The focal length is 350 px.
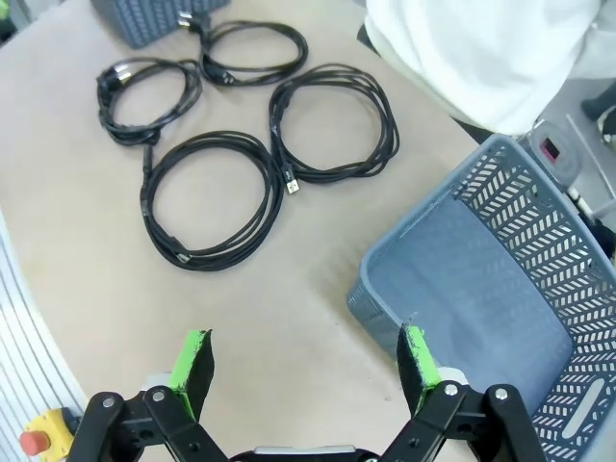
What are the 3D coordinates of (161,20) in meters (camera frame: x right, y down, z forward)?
(-0.234, -0.349, 0.443)

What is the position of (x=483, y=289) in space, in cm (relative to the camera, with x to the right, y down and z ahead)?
(21.0, 5.9, 37.7)

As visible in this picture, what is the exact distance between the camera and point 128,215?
0.378 meters

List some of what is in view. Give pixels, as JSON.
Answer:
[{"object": "cables", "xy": [208, 197]}]

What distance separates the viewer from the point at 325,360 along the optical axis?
0.345m

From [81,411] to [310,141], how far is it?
0.536 meters

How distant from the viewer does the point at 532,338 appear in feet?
1.181

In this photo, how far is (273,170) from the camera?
396 millimetres

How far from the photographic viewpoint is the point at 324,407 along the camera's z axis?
329 mm

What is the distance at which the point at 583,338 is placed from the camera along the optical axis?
339 mm

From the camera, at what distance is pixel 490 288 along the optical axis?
37.8cm

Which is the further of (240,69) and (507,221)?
(240,69)

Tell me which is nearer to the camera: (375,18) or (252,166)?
(252,166)

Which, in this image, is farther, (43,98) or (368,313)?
(43,98)

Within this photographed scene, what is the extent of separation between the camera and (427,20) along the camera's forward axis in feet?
1.263

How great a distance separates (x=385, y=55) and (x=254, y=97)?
0.215 metres

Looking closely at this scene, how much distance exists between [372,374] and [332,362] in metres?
0.044

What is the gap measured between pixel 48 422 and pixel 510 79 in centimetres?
81.0
